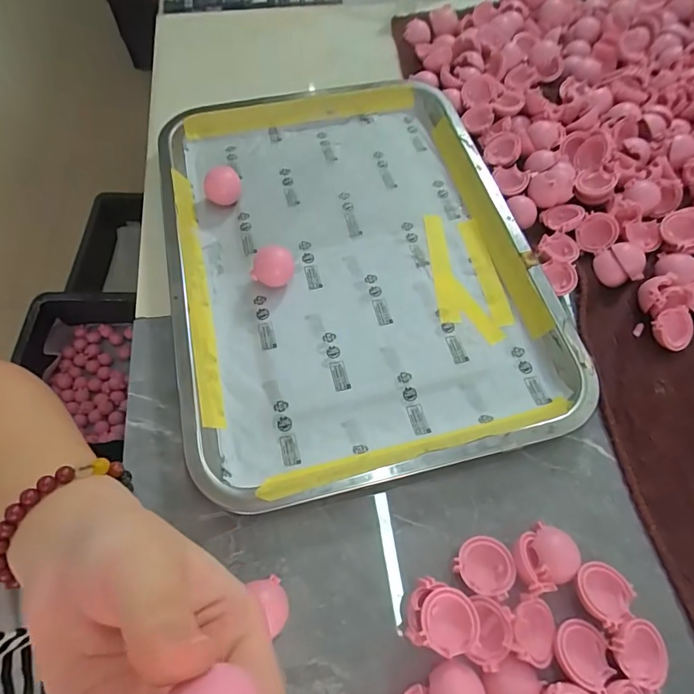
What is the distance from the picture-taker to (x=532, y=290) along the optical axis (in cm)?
32.4

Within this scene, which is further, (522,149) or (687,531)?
(522,149)

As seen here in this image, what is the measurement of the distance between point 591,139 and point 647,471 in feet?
0.91

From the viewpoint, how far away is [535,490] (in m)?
0.27

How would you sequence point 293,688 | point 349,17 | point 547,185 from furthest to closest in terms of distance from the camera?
point 349,17
point 547,185
point 293,688

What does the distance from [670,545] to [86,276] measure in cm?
143.5

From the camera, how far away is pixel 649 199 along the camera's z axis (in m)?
0.36

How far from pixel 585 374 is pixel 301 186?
0.27m

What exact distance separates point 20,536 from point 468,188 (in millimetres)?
380

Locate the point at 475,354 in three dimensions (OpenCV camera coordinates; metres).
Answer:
(0.091, 0.006, 0.316)

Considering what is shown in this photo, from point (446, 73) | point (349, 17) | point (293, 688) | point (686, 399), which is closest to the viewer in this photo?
point (293, 688)

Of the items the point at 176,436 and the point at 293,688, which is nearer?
the point at 293,688

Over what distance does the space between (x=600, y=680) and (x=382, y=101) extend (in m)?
0.46

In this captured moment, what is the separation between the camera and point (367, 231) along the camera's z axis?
1.198 ft

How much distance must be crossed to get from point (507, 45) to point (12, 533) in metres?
0.56

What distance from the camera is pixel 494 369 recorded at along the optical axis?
12.28 inches

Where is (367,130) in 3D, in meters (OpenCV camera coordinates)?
(0.019, -0.202, 0.417)

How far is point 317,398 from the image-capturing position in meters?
0.30

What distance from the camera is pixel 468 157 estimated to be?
0.38 meters

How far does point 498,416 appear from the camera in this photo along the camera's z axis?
295 millimetres

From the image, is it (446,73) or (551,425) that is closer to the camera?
(551,425)

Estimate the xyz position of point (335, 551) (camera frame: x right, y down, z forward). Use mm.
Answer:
(-7, 117, 256)

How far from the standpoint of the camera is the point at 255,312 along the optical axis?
326 mm
